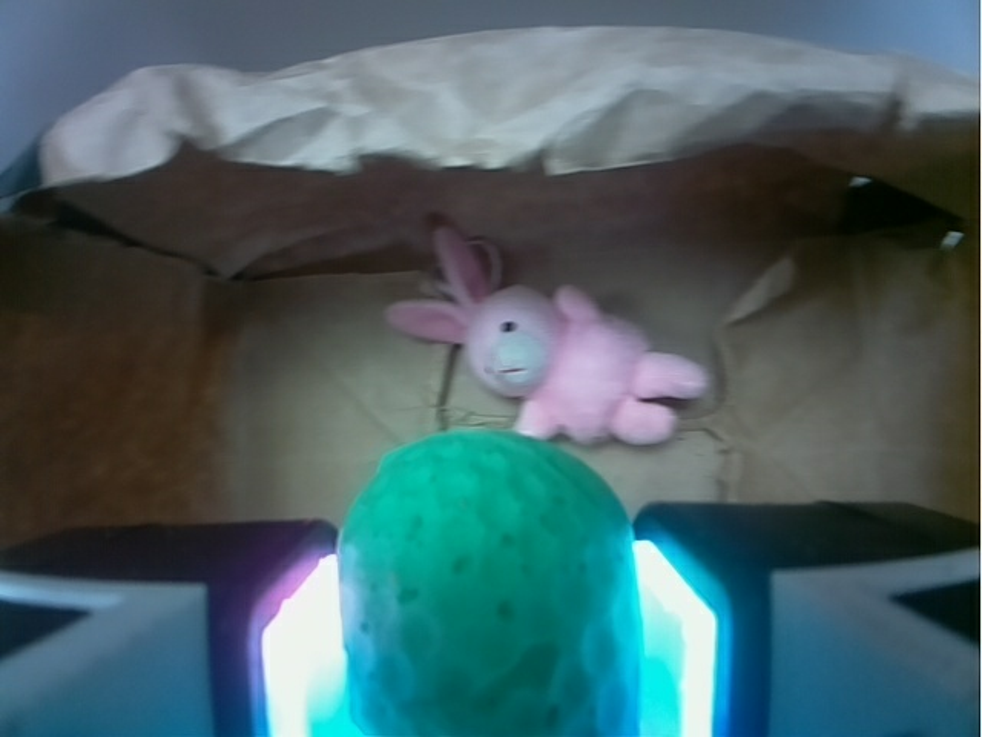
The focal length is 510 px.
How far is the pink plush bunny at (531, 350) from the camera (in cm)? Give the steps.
Physical size ≈ 8.7 cm
Endpoints: (455, 301), (668, 437)
Size in pixels = √((668 − 455)² + (437 − 301)²) = 253 px
Depth = focal length × physical size / size in pixels = 510 × 8.7 / 253 = 17.5 cm
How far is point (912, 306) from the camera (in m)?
0.15
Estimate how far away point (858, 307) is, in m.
0.17
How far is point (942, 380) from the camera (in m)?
0.15
